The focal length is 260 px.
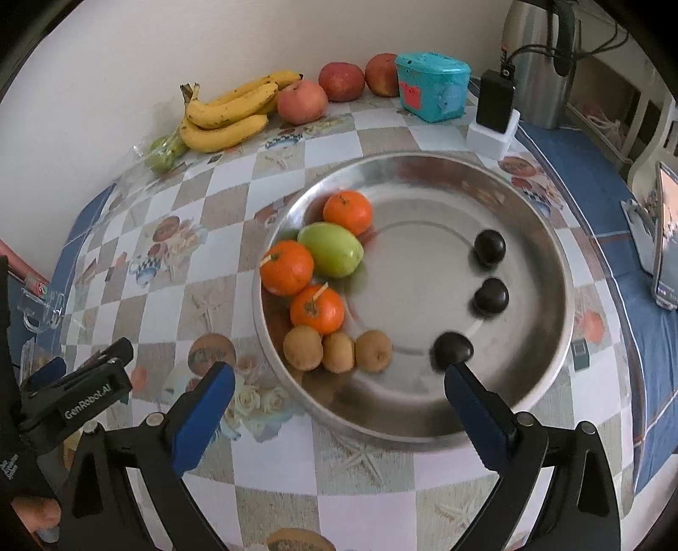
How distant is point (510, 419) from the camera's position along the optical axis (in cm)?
6.2

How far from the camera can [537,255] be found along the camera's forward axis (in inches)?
6.37

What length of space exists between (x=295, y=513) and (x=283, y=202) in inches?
10.97

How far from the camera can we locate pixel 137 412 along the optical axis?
18.7cm

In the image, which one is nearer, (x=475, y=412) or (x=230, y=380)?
(x=475, y=412)

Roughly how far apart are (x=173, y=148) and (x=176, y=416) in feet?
1.543

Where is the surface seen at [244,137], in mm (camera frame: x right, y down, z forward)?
(-139, -231, 321)

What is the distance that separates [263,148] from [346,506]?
39.9 cm

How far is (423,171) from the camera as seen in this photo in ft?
0.697

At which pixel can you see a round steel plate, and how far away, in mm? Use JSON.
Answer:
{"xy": [424, 178], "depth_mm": 217}

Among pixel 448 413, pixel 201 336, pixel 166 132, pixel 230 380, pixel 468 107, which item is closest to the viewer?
pixel 230 380

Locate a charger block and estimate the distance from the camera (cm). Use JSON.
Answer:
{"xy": [494, 119], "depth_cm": 20.0}

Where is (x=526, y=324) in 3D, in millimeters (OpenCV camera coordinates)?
(141, 25, 155)

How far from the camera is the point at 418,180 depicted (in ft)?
0.717

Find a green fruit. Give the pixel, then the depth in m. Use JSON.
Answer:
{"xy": [331, 249], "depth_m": 0.180}

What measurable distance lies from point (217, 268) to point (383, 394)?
0.191 m

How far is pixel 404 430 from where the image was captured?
12.9cm

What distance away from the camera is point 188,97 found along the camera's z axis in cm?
29.9

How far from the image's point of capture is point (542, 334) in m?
0.140

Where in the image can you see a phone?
[665, 237]

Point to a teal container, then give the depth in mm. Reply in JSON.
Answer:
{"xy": [432, 87], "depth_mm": 225}

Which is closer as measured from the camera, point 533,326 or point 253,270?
point 533,326

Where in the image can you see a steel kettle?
(536, 64)
